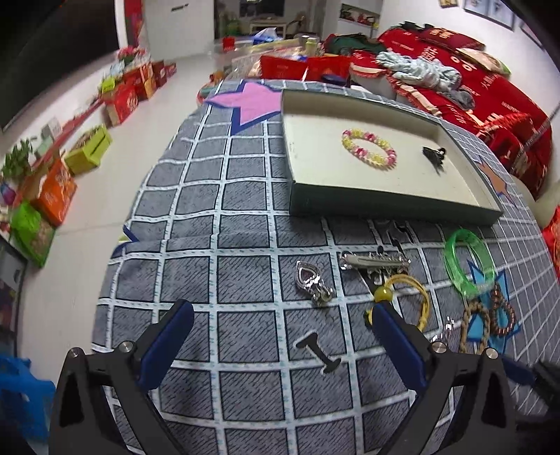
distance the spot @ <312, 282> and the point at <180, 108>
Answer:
196 centimetres
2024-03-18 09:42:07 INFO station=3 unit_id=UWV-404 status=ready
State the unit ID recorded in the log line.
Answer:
The unit ID is UWV-404.
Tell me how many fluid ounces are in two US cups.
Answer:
Two US cups hold 16 US fluid ounces.
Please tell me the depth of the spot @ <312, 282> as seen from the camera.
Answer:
15 centimetres
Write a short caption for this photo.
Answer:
Robot gripper above small accessories on a table
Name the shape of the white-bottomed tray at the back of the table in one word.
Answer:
Rectangular
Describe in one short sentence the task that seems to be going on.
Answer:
A gripper seems to be sorting small accessories between the table and a tray.
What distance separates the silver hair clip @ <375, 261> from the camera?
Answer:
15 centimetres
